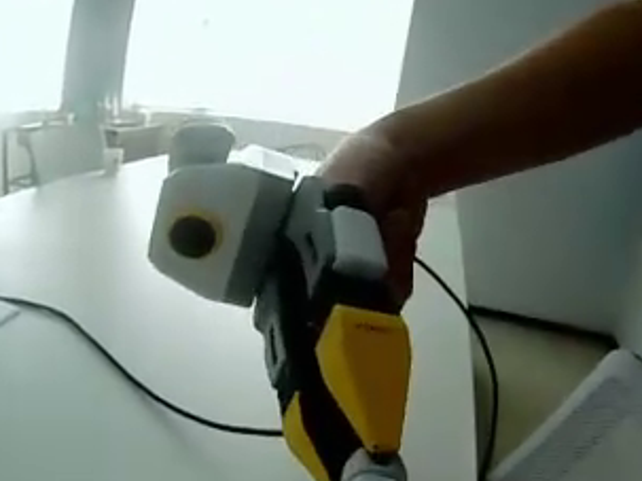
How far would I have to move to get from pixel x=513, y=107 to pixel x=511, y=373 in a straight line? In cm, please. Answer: About 193.3 cm, straight-line.
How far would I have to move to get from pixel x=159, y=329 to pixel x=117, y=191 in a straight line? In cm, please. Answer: About 78.7 cm, straight-line.
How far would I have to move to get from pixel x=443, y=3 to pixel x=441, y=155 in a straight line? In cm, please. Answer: About 214.5 cm, straight-line.
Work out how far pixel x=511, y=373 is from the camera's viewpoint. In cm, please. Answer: It's 188.3 cm away.
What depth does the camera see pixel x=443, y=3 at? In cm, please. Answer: Its depth is about 199.1 cm.
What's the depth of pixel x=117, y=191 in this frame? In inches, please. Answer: Somewhere near 45.6 in.
